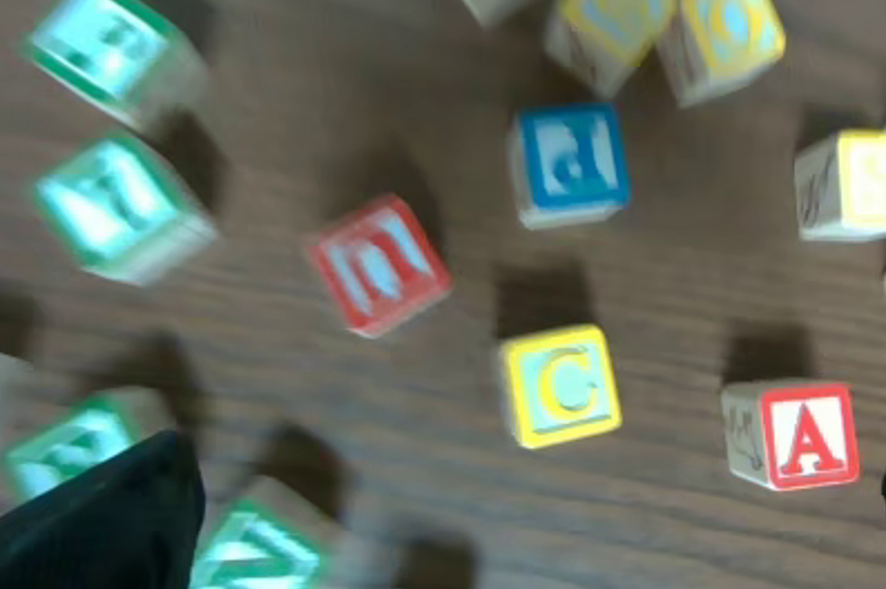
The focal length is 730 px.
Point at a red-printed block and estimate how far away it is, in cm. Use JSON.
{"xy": [378, 262], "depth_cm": 20.5}
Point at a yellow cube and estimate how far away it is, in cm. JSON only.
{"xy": [556, 364], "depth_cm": 20.8}
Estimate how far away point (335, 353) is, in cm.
22.7
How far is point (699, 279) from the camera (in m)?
0.251
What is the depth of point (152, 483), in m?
0.085
